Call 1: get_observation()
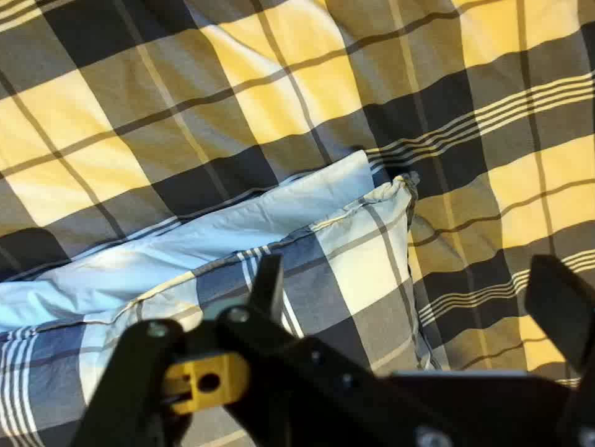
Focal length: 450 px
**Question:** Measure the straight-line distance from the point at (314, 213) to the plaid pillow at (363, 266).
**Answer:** approximately 0.12 m

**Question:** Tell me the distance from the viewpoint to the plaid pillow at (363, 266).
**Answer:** approximately 0.54 m

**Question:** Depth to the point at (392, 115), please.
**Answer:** approximately 0.60 m

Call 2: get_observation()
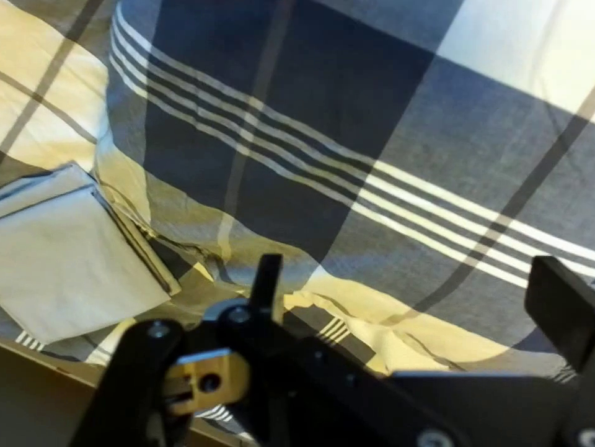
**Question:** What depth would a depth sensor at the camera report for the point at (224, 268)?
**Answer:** approximately 0.37 m

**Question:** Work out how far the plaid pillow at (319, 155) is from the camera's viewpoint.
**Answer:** approximately 0.27 m

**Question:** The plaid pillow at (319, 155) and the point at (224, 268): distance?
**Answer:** approximately 0.14 m

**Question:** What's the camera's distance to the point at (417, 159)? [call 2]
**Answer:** approximately 0.25 m

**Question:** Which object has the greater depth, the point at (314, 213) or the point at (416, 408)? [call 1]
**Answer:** the point at (314, 213)

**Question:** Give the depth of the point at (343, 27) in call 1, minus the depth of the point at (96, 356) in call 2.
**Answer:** -0.14 m

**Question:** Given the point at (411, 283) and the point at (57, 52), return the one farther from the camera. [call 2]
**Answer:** the point at (57, 52)

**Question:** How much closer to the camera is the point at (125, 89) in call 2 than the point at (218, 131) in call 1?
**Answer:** 0.27 m

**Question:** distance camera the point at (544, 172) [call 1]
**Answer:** approximately 0.67 m

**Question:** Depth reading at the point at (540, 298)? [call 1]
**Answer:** approximately 0.15 m

